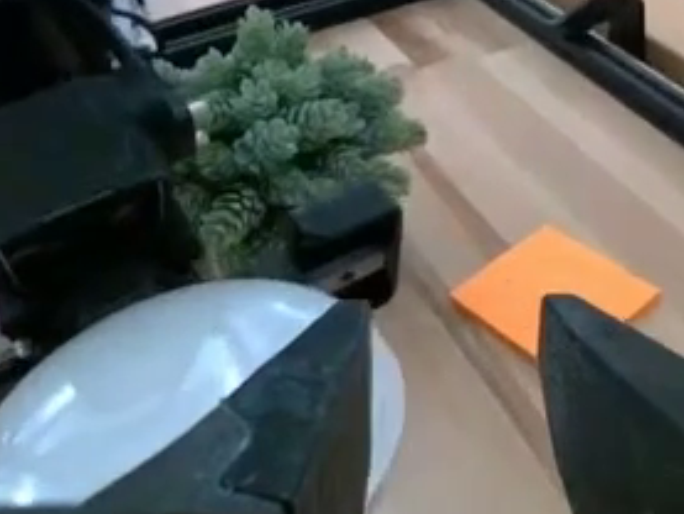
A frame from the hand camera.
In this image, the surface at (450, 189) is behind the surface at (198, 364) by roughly 31 centimeters.
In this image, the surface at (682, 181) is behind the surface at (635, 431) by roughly 38 centimeters.
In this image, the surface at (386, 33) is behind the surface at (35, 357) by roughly 43 centimeters.
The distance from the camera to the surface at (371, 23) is 68 centimeters.
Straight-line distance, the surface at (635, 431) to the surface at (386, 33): 62 centimeters.
